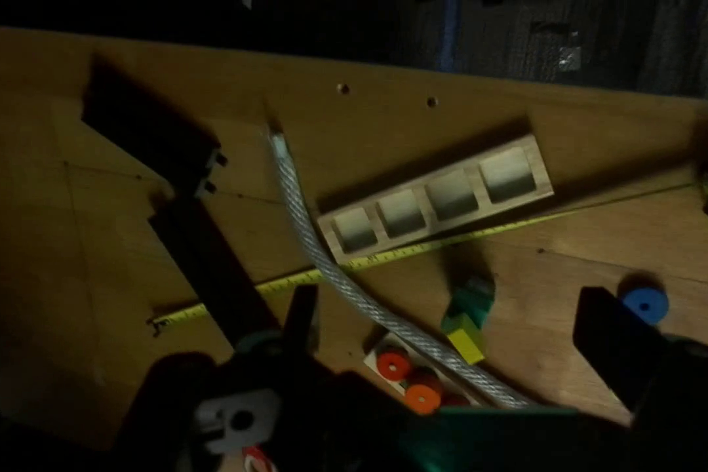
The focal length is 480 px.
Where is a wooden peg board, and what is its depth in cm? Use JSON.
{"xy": [495, 181], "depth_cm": 41.9}
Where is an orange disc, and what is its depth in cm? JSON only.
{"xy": [393, 364], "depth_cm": 49.3}
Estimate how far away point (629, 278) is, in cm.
41.9
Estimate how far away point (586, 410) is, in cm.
47.9
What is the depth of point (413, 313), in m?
0.49
